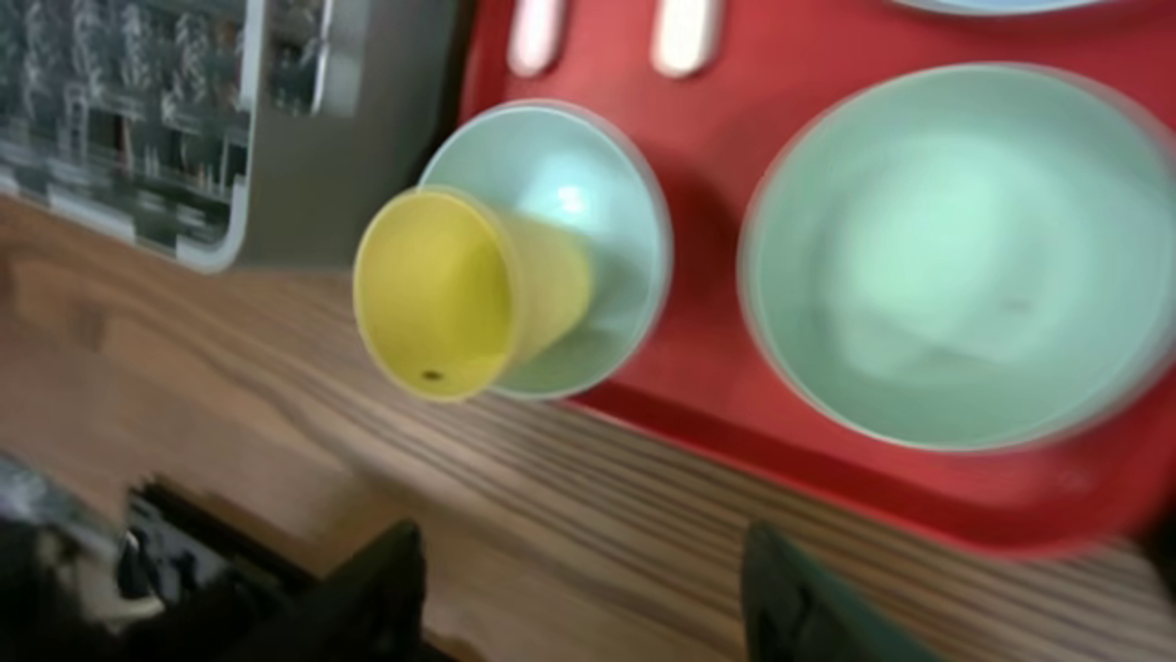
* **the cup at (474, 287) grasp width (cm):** 8.4
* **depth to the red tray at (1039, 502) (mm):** 218
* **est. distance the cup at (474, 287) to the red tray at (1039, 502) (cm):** 22.5
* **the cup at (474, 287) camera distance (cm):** 23.1
